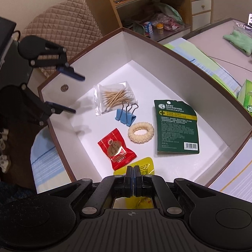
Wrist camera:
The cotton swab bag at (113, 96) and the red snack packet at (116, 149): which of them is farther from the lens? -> The cotton swab bag.
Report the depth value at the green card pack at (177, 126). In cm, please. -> 26.0 cm.
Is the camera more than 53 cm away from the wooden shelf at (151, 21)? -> Yes.
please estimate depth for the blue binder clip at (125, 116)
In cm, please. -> 31.8 cm.
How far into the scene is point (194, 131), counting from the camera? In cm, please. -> 26.2 cm.
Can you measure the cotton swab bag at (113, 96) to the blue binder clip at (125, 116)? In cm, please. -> 5.7 cm.
